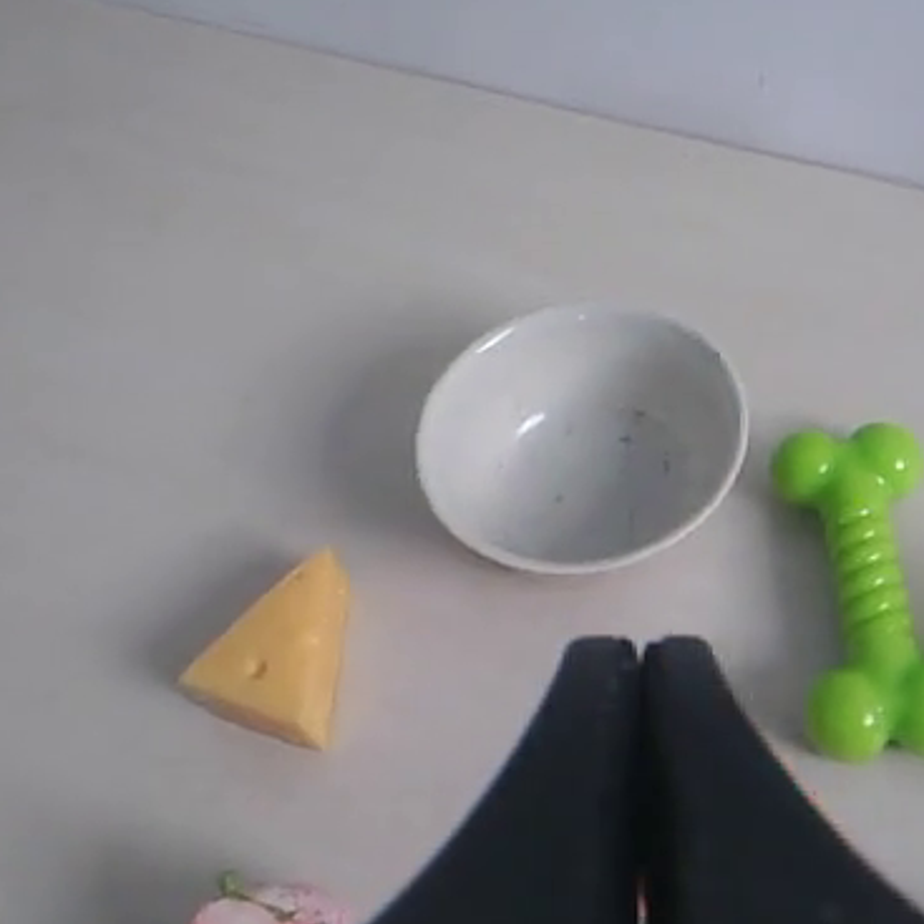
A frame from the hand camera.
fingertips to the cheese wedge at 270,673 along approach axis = 11 inches.
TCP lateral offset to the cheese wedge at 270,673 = Left 5 inches.
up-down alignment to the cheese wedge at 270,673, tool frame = Down 7 inches.
